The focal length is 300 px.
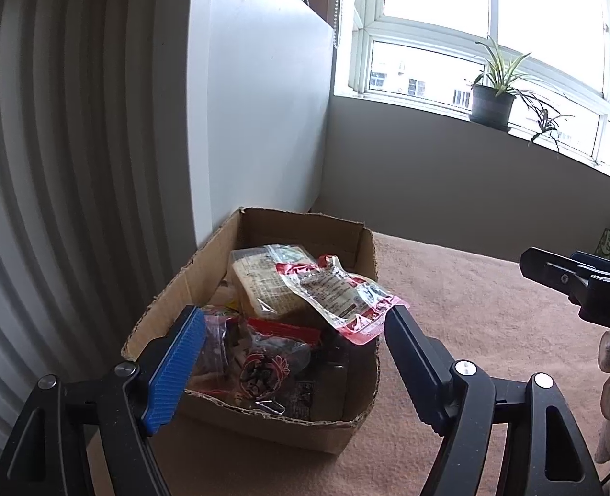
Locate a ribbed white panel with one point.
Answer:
(14, 152)

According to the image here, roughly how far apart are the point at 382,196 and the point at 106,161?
76.9cm

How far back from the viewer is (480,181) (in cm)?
76.6

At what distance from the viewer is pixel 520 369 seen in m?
0.239

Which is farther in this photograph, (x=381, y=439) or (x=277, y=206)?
(x=277, y=206)

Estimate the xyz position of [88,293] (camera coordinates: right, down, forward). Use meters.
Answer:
(-0.268, 0.061, 0.292)

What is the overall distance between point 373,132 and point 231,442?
820 millimetres

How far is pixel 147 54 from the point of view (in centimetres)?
19.5

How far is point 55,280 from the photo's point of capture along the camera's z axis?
0.241 m

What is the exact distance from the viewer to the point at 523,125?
4.011 feet

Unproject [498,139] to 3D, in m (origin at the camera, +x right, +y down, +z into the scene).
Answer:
(0.577, -0.308, 0.690)

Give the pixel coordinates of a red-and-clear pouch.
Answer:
(339,296)

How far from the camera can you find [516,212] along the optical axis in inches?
30.26

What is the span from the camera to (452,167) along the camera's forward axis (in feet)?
2.541

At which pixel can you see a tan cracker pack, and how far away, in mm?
(260, 286), 246 mm

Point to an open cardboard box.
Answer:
[253,416]

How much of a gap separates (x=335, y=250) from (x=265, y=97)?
236 mm

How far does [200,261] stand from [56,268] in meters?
0.176

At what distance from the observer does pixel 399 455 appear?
0.174 m

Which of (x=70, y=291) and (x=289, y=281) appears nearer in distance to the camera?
(x=289, y=281)
